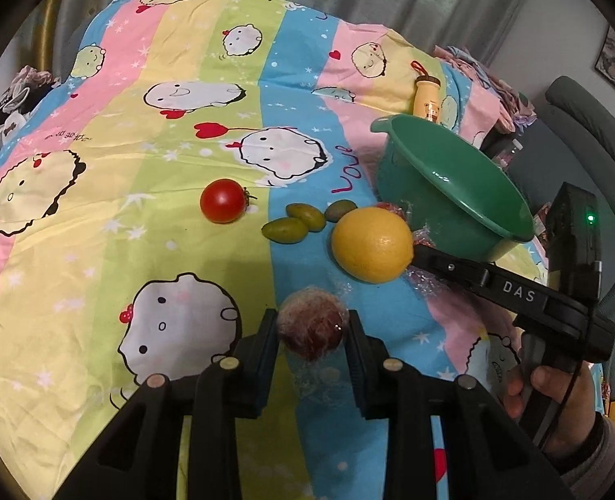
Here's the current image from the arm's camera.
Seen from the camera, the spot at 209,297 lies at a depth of 14.1 centimeters.
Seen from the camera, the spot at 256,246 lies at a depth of 17.4 centimeters.
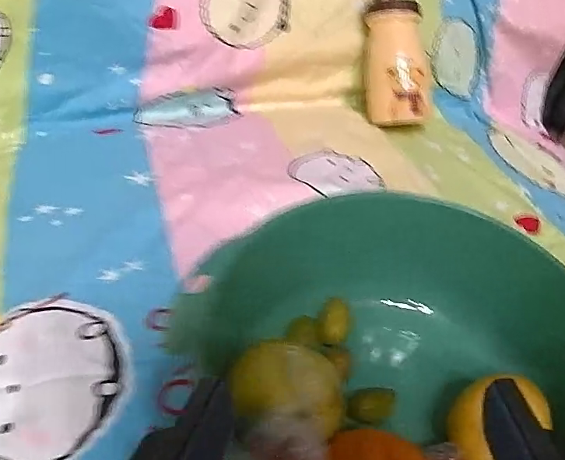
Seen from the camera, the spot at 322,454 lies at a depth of 16.3 centimeters.
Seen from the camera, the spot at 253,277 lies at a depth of 22.8 centimeters.
